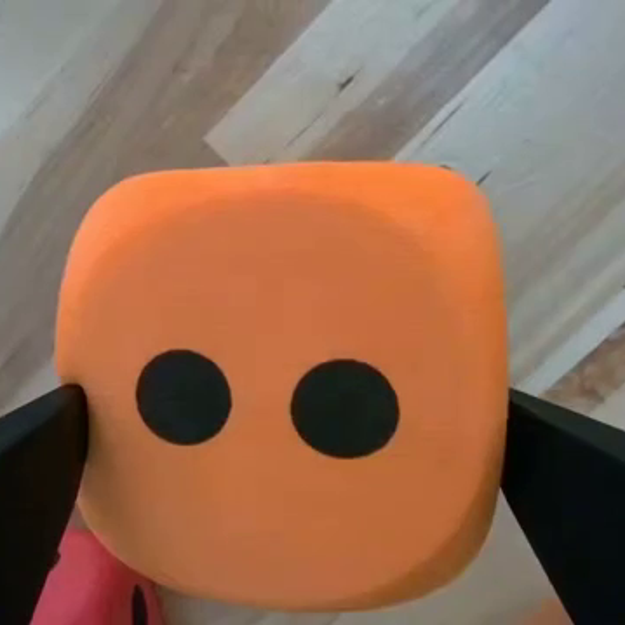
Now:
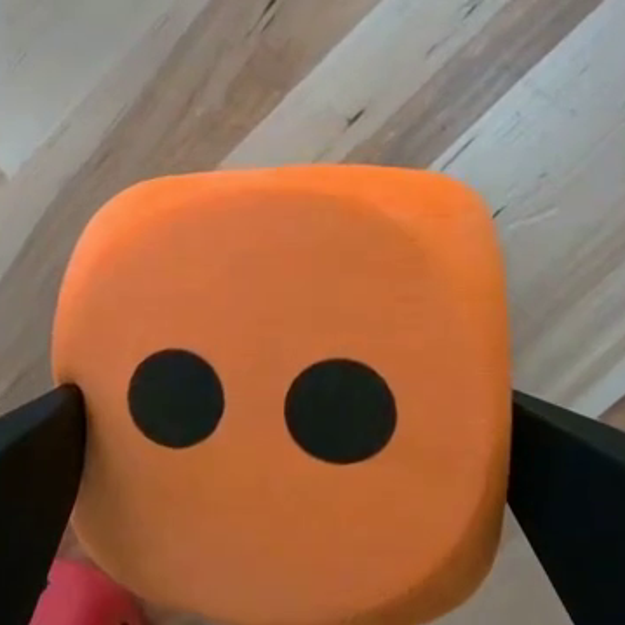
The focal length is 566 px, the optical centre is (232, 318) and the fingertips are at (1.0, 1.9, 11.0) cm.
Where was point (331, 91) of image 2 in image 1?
[321, 55]
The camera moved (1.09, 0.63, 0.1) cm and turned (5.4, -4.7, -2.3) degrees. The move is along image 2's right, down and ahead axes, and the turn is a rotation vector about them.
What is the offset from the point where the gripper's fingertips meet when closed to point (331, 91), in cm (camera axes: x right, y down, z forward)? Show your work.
Match in image 1: (321, 55)
Lens distortion: small
Corrected for the turn = (321, 55) rotated by (-5.4, 4.7, 2.3) degrees = (374, 118)
Parallax in x = 374 - 331 = 43 px
Pixels from centre = 374 - 232 = 142 px
Depth = (focal length * move right - pixels from centre * move ahead) / parallax = (566 * 1.09 - 142 * 0.1) / 43 = (616.94 - 14.2) / 43 = 602.74 / 43 = 14.0 cm
Right of the camera = (x - centre x) * depth / focal length = (331 - 232) * 14.0 / 566 = 2.4 cm
Down from the camera = (y - centre y) * depth / focal length = (91 - 318) * 14.0 / 566 = -5.6 cm
Offset = (right, down, depth) - fingertips = (2.4, -5.6, 14.0) - (1.0, 1.9, 11.0) = (1.4, -7.5, 3.0) cm
Between the fingers? no
